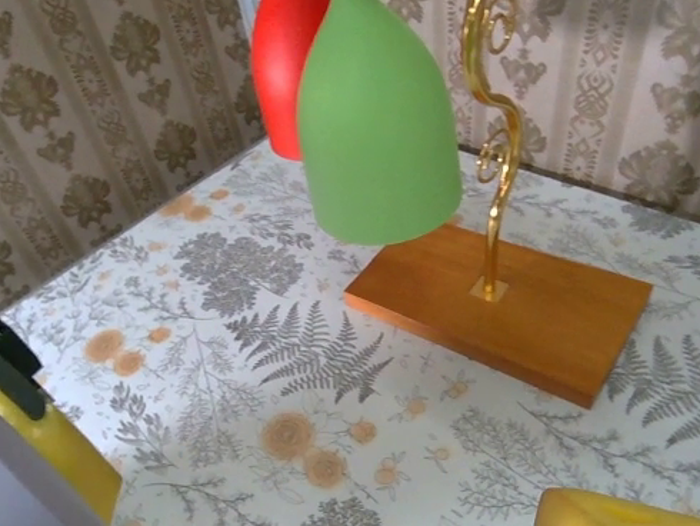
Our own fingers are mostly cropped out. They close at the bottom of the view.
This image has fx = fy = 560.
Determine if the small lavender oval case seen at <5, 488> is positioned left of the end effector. yep
